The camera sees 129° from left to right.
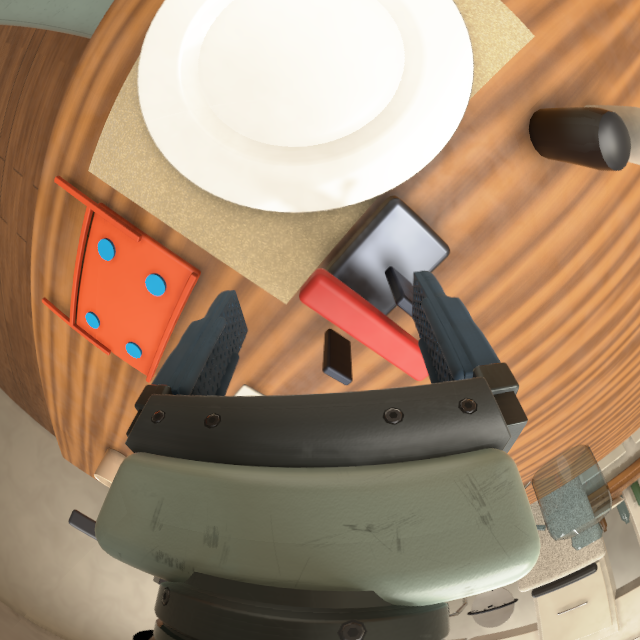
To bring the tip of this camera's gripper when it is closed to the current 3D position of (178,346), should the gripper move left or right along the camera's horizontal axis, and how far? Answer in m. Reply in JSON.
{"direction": "left", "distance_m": 0.063}

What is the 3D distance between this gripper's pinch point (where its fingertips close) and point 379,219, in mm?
117

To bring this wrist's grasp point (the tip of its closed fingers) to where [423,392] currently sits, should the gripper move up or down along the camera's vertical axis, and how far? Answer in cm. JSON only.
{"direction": "down", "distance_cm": 2.7}

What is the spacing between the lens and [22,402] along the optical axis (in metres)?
2.266

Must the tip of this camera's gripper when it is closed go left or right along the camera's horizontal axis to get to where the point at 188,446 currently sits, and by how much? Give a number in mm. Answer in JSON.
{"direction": "left", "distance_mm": 34}

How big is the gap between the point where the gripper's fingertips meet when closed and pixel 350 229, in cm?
13.5

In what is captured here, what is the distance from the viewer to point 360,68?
17.2cm

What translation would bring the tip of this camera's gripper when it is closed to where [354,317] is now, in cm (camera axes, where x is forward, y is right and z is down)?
(5.8, 2.3, 0.8)

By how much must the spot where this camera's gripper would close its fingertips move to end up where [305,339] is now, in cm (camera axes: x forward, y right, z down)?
(18.2, -2.0, 3.2)

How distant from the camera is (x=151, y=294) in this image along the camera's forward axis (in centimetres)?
29.9

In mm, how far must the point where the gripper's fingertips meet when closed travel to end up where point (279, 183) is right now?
133

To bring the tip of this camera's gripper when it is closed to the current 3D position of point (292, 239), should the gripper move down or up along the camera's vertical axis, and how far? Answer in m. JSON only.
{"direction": "up", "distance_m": 0.069}

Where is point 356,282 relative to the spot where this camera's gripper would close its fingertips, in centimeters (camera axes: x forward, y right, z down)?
(10.8, 3.1, -2.5)

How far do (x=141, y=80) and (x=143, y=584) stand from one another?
4725 mm

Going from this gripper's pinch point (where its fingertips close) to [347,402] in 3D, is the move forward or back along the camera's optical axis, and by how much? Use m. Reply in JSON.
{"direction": "back", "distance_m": 0.089}

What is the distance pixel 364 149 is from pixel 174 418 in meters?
0.230

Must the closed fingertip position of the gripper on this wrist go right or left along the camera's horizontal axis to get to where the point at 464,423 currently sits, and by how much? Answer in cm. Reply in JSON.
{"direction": "right", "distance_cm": 2.9}

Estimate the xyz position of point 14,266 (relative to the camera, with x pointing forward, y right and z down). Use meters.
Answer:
(1.152, -2.163, -0.379)

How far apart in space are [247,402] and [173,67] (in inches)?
11.25

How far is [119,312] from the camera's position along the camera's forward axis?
0.317 metres
